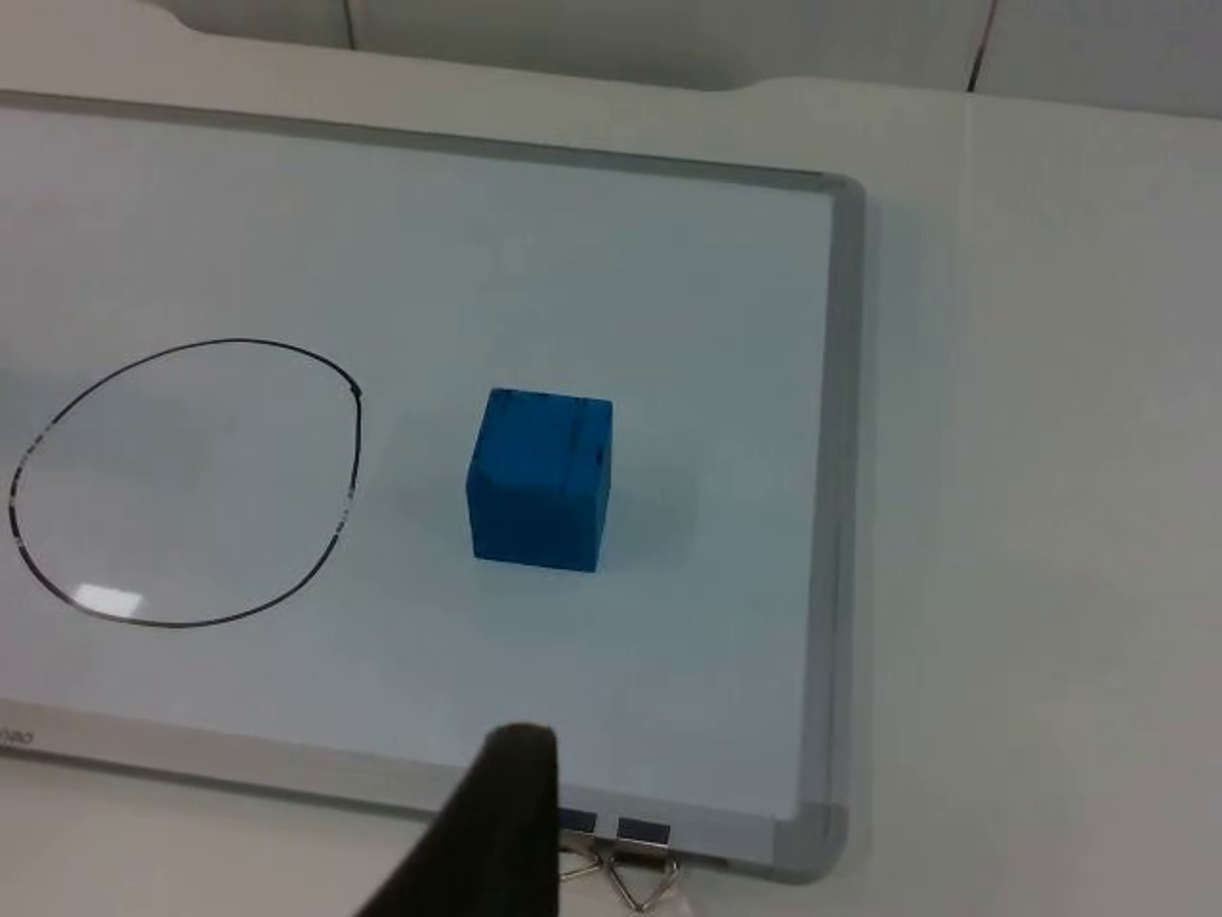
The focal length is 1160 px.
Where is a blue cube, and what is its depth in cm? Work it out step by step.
Position in the image: (543, 478)
Edges: (528, 564), (548, 395)
Size in the image = √((548 - 528)² + (564 - 395)²) = 170 px
Actual size ≈ 6.8 cm
Distance = focal length × actual size / size in the image = 1160 × 6.8 / 170 = 46.4 cm
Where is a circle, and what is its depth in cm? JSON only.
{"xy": [191, 482], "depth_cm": 49.9}
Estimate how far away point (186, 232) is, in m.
0.609
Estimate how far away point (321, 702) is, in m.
0.432
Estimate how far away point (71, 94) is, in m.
0.692
